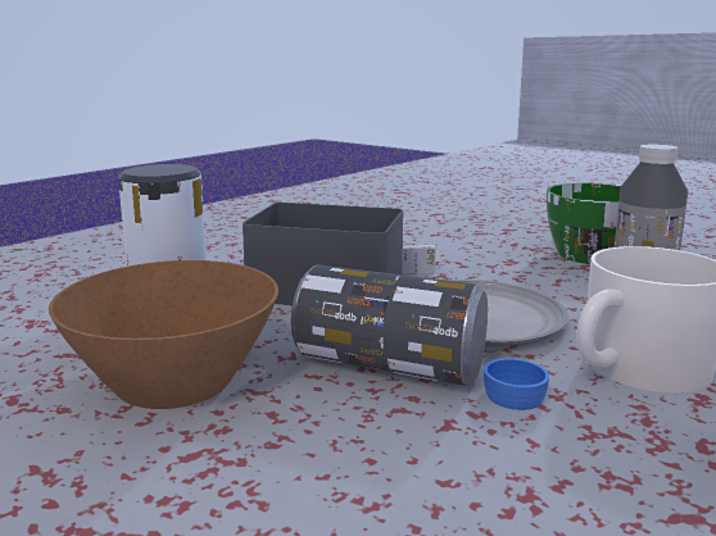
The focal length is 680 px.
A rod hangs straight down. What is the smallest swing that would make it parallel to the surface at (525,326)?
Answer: approx. 90°
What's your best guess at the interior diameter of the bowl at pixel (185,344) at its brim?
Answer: approx. 5.6 in
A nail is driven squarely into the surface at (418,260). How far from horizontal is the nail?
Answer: approx. 0°
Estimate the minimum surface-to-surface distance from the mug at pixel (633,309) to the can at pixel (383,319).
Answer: approx. 2.3 in
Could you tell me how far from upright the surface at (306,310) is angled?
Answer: approx. 22°
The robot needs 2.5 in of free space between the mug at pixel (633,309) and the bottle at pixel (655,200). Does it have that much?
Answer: yes
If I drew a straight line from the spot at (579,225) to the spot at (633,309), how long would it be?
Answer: approx. 10.0 in
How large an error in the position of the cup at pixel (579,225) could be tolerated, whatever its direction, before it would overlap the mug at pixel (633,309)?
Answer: approx. 6.7 in
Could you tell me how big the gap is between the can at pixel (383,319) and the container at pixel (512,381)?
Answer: approx. 0.2 in
